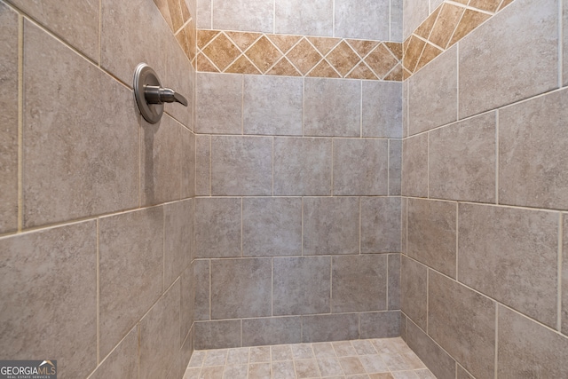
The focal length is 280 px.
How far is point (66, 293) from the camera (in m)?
0.475
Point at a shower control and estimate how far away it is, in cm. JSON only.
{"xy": [153, 94], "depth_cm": 70.3}
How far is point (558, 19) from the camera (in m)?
0.647
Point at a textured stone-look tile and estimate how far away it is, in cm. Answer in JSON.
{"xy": [73, 135], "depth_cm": 49.4}
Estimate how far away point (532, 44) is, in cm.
69.5
